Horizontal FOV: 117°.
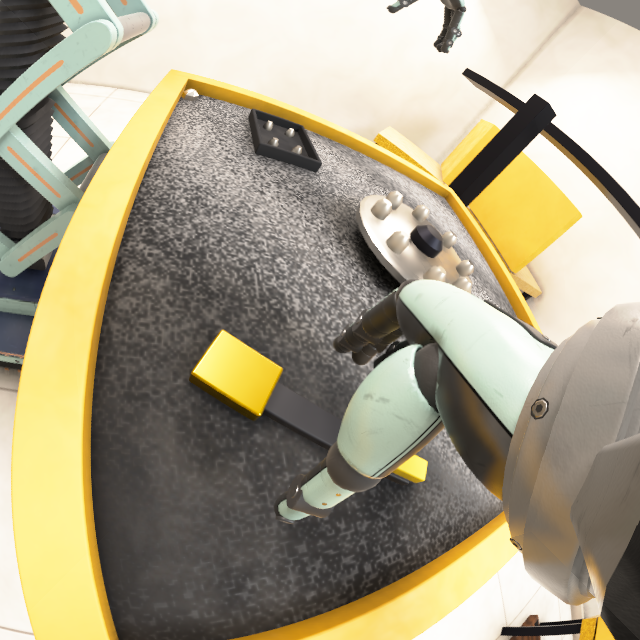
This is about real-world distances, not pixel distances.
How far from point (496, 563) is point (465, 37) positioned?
275.4 cm

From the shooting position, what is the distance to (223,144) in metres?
0.35

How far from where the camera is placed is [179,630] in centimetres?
9.4

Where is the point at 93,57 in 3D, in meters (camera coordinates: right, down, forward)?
(-0.269, -0.311, 0.205)

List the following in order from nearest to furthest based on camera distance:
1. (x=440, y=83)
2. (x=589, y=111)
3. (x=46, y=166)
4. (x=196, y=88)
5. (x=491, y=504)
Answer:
(x=491, y=504) < (x=46, y=166) < (x=196, y=88) < (x=589, y=111) < (x=440, y=83)

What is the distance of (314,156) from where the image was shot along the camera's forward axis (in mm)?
428

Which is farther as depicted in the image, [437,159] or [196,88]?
[437,159]

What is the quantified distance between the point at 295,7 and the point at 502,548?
2369 mm

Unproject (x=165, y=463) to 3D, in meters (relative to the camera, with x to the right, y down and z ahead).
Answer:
(-0.086, 0.080, 0.148)

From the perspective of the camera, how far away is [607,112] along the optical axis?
3.623ft

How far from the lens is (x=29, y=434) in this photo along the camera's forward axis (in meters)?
0.10

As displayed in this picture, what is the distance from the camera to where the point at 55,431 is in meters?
0.10

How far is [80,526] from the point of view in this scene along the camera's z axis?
8.9cm

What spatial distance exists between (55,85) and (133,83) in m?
1.94

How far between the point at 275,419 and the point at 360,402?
11.4 centimetres

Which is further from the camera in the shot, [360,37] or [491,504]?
[360,37]

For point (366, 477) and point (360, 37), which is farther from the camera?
point (360, 37)

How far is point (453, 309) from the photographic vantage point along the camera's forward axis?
9.0 cm

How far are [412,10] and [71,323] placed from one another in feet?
8.10

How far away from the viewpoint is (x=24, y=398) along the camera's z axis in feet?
0.33

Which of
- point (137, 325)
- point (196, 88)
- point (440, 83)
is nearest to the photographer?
point (137, 325)

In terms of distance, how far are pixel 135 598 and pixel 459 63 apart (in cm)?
284.2

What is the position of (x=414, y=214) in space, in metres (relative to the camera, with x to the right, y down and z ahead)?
(0.138, -0.154, 0.424)
